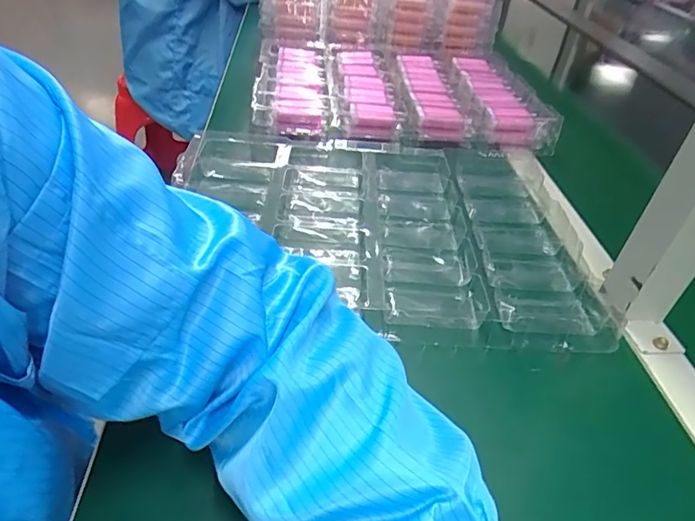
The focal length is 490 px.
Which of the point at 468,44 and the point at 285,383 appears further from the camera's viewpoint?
the point at 468,44

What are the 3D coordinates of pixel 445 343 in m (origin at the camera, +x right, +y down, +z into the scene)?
(0.078, 0.066, 0.392)

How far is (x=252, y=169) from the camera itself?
22.65 inches

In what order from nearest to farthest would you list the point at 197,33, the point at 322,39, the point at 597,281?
the point at 597,281 < the point at 322,39 < the point at 197,33

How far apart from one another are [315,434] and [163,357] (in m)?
0.085

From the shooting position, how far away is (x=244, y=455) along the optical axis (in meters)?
0.248

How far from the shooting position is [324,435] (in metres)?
0.245

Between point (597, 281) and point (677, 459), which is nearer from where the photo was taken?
point (677, 459)

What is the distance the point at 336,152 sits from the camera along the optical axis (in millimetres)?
603

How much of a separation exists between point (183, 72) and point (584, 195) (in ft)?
3.655

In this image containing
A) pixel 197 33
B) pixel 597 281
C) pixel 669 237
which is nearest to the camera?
pixel 669 237

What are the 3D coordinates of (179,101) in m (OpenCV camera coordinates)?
(-0.491, -0.466, 1.434)

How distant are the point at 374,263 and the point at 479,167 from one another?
0.254 metres

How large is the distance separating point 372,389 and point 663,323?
1.032ft

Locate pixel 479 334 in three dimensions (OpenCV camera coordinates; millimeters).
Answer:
(108, 60, 400)

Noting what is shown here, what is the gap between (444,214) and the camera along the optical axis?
53.7cm

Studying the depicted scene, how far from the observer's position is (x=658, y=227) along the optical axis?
378mm

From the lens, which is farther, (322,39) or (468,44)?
(468,44)

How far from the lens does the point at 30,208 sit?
19.5 centimetres

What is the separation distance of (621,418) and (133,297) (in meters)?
0.337

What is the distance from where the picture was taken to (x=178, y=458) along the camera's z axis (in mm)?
304

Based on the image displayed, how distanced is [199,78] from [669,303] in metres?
1.341

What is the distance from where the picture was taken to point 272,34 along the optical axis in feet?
2.945
